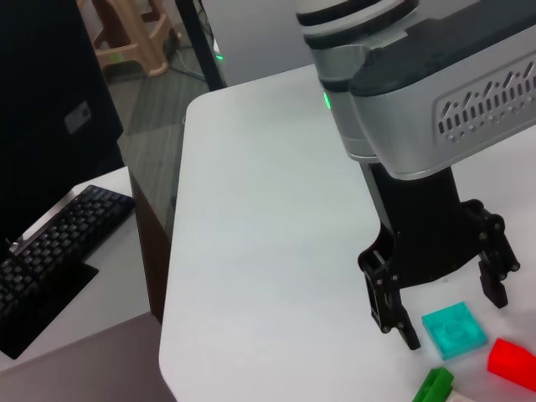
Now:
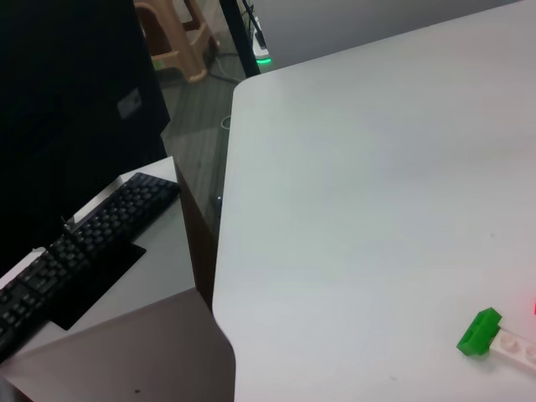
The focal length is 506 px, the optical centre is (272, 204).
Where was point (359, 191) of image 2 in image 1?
[313, 227]
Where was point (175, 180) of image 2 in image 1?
[130, 194]
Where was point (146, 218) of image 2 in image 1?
[98, 235]
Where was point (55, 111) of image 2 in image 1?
out of view
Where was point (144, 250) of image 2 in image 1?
[96, 271]
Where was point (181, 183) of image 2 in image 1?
[136, 196]
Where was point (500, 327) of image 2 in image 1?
[452, 388]
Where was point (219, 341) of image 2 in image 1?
hidden
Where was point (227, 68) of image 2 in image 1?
[188, 61]
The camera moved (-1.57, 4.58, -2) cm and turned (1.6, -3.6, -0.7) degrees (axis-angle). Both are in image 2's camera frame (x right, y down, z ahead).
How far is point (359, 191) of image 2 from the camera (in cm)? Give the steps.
Match in image 1: (313, 227)
Lens distortion: small
Without the rotation = (313, 227) rotated by (-1.6, 3.6, 0.7) degrees = (345, 242)
Parallax in y = 242 − 191 = 51 px
Pixels from centre = 242 − 204 = 38 px
Depth = (focal length × move down − pixels from centre × move ahead) / parallax = (506 × 4.58 − 38 × (-2)) / 51 = (2317.48 − (-76)) / 51 = 2393.48 / 51 = 46.9 cm
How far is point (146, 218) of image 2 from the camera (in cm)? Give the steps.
Match in image 1: (98, 235)
Lens distortion: small
Without the rotation = (98, 235) rotated by (-1.6, 3.6, 0.7) degrees = (132, 247)
Parallax in y = 247 − 218 = 29 px
Pixels from centre = 247 − 204 = 43 px
Depth = (focal length × move down − pixels from centre × move ahead) / parallax = (506 × 4.58 − 43 × (-2)) / 29 = (2317.48 − (-86)) / 29 = 2403.48 / 29 = 82.9 cm
